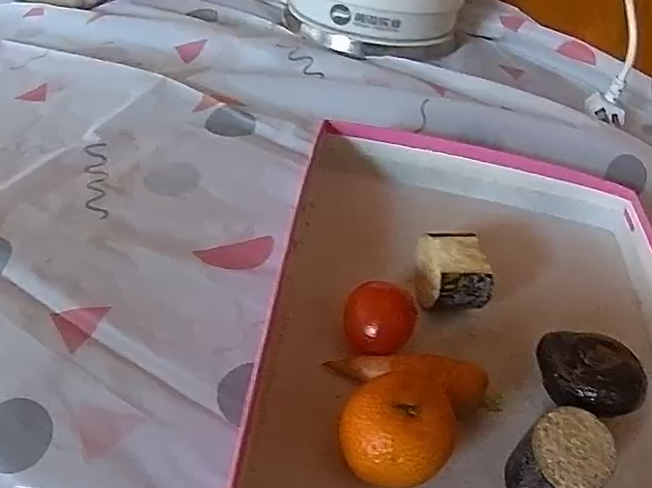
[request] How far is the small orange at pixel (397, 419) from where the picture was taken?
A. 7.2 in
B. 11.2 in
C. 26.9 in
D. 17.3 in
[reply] A
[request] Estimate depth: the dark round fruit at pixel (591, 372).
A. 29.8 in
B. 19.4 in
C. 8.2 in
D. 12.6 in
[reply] C
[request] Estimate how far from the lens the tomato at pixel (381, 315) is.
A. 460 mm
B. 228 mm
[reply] B
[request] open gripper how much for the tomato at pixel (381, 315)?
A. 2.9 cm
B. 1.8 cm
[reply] A
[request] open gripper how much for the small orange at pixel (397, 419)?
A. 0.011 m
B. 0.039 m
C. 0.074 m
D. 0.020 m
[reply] B
